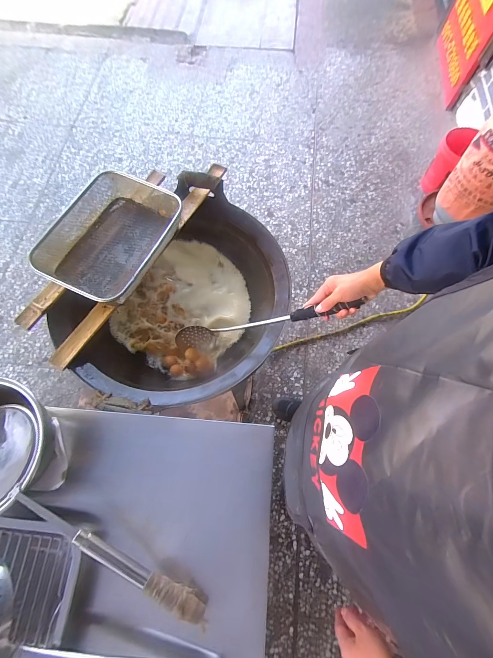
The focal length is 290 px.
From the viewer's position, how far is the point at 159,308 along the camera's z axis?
0.908m

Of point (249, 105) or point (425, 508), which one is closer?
point (425, 508)

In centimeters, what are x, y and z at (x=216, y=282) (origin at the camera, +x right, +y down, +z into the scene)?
(-9.6, -14.7, 92.6)

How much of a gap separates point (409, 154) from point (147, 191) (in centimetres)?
181.2

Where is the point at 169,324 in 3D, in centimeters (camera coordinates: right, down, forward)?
(-23.7, -1.4, 89.3)

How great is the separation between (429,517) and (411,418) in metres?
0.059

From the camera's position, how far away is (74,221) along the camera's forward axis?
0.761 meters

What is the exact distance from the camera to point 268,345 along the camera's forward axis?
0.697 metres

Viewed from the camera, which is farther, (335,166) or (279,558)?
(335,166)

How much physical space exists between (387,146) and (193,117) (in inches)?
50.22

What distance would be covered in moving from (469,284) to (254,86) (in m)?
2.482

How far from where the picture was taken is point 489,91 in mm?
1673

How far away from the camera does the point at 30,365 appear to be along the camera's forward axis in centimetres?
140.3

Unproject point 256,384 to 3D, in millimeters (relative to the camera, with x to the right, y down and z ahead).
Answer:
(45, 257, 1342)

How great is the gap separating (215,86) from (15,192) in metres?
1.508

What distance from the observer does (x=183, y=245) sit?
3.125 ft

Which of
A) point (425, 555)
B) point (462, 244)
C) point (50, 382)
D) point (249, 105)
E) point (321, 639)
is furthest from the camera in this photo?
point (249, 105)

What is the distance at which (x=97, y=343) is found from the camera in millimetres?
855

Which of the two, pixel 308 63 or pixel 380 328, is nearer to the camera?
pixel 380 328

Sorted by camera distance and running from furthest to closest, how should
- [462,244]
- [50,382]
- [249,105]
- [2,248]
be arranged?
[249,105]
[2,248]
[50,382]
[462,244]

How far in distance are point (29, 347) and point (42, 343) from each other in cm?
6.7

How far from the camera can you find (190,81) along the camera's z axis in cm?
208.7

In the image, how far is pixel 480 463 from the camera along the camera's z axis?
0.521 ft
